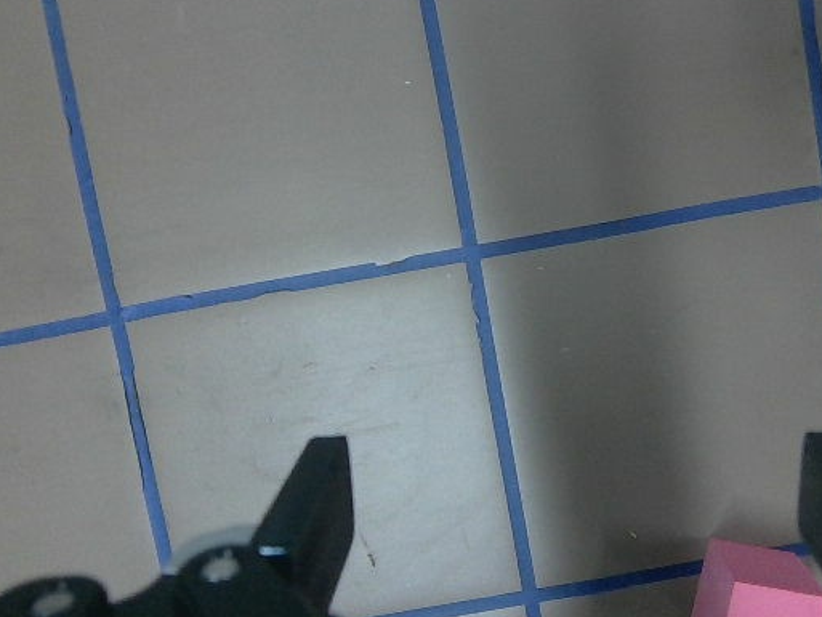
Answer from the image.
Tell me how to nudge the arm so it's aiming right at the pink cube.
a. 13 cm to the right; 22 cm up b. 13 cm to the left; 22 cm down c. 13 cm to the right; 22 cm down d. 13 cm to the left; 22 cm up
c
how far ahead of the gripper tips is the pink cube along its axis
a. 25 cm b. 38 cm
a
